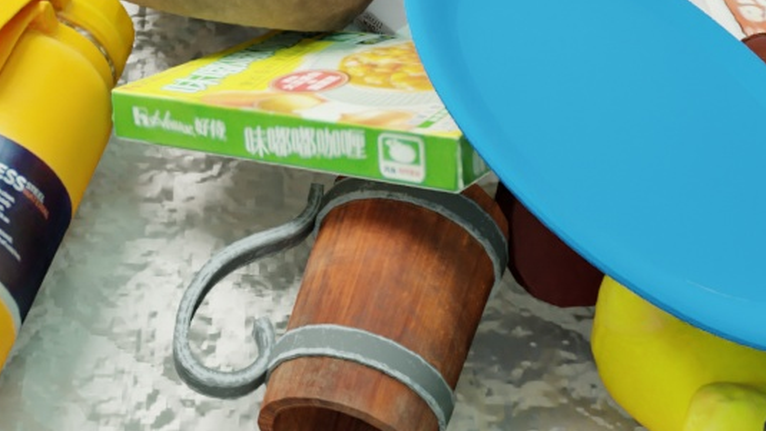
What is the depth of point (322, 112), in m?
0.551
